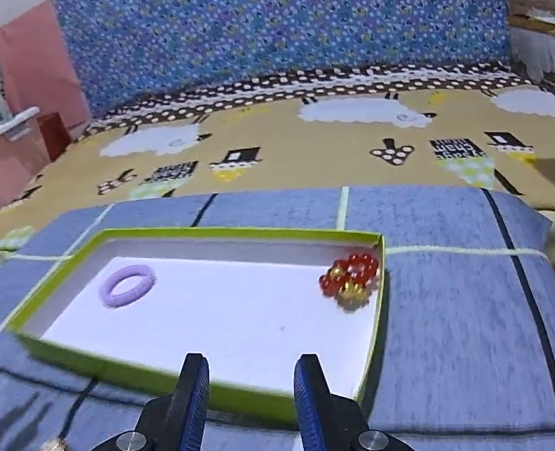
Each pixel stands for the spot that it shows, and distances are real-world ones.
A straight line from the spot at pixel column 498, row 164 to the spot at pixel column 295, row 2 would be 96.2 cm long.
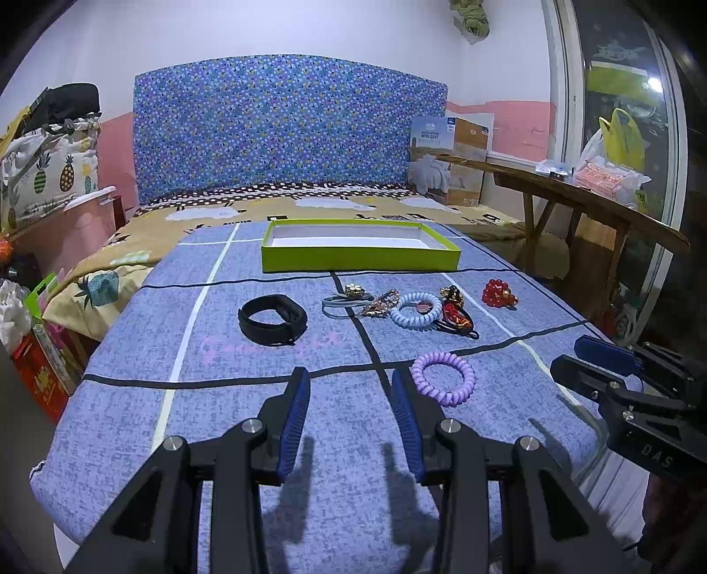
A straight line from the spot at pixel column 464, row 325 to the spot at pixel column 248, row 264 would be 28.3 cm long.
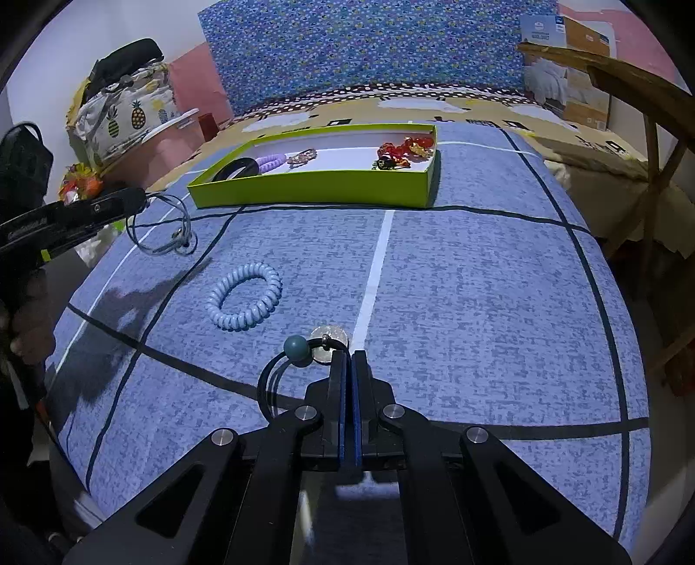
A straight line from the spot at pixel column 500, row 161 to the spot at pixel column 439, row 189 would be 11.6 cm long.
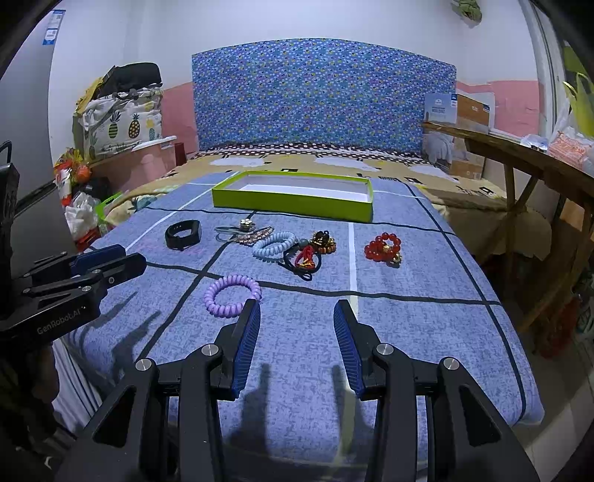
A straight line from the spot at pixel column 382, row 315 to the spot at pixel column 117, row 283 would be 21.6 cm long.
